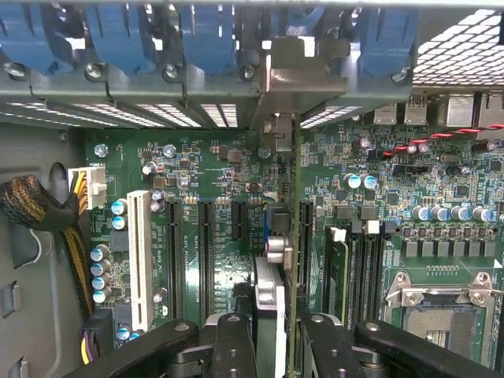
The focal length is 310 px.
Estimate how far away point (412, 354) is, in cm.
8.5
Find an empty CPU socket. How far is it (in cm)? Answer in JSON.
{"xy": [441, 316], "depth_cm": 20.7}
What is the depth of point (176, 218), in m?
0.19
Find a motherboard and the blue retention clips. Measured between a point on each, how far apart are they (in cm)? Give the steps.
Motherboard: at (229, 174), depth: about 19.4 cm
Blue retention clips: at (209, 35), depth: about 6.8 cm
Difference across the image: about 2.3 cm
Depth difference = 19.4 - 6.8 = 12.6 cm
Total distance = sqrt(difference across the image^2 + depth difference^2) = sqrt(2.3^2 + 12.6^2) = 12.8 cm
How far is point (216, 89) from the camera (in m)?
0.08
